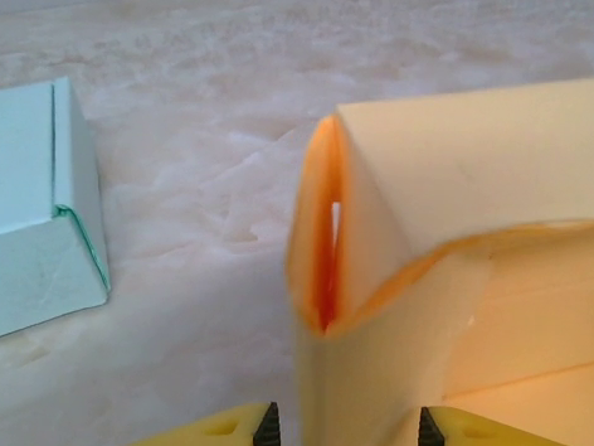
Is the pale teal box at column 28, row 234 less than 6.7 cm from where the fingers end? Return a boolean.
False
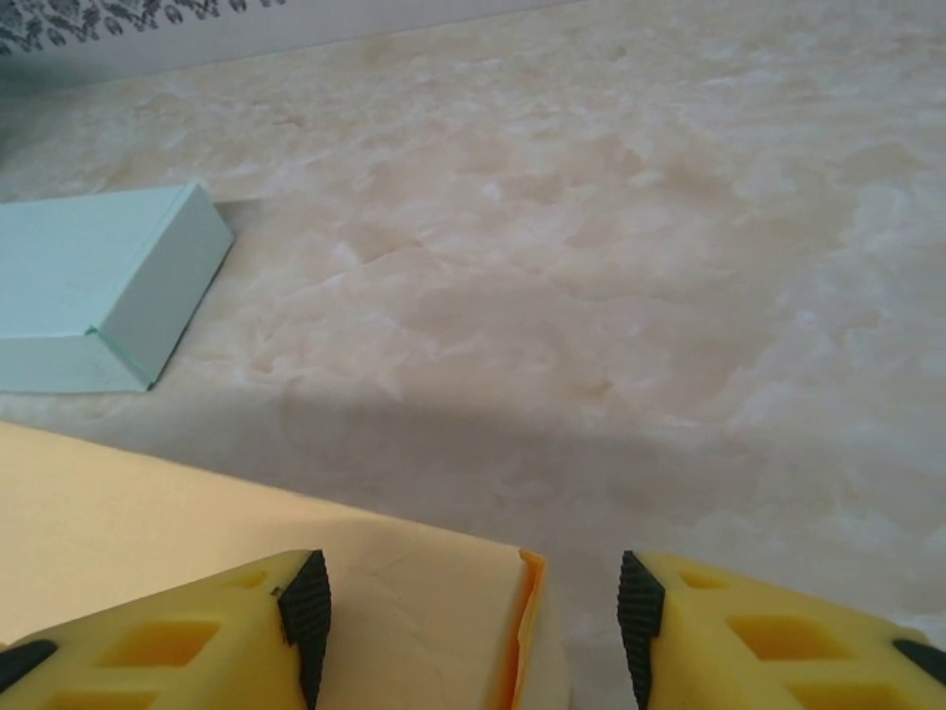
Is the box at column 107, row 274 less than 10 cm from where the fingers end? Return a boolean.
False
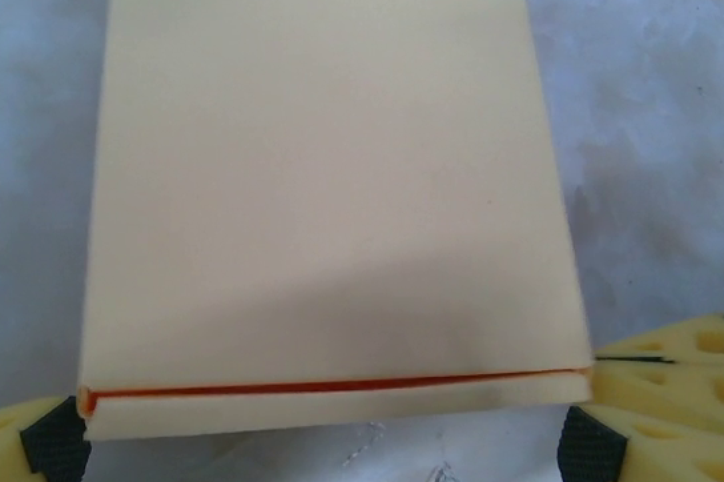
Is the pale yellow paper box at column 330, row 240 less than 7 cm from where the fingers end? Return a boolean.
True
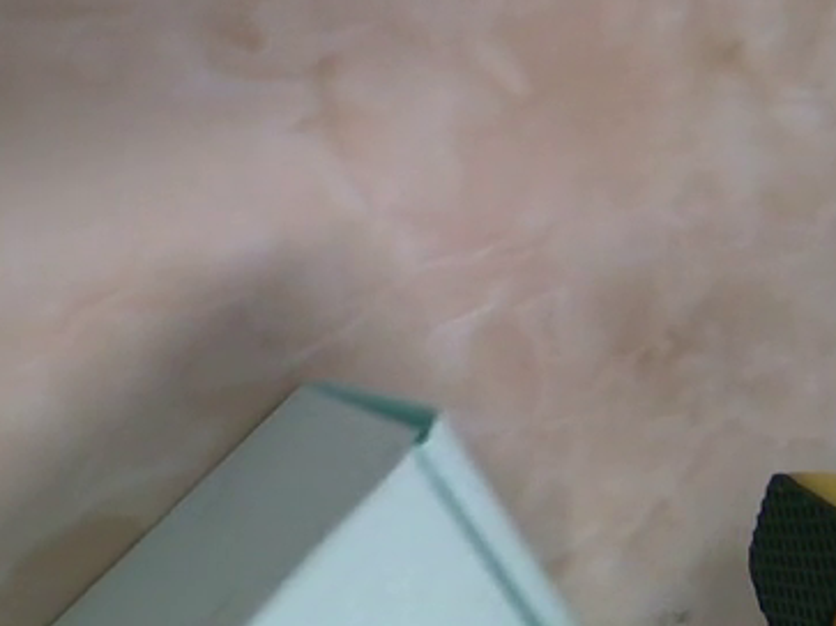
Is the box at column 342, row 578 less than 3 cm from where the fingers end? Return a boolean.
False
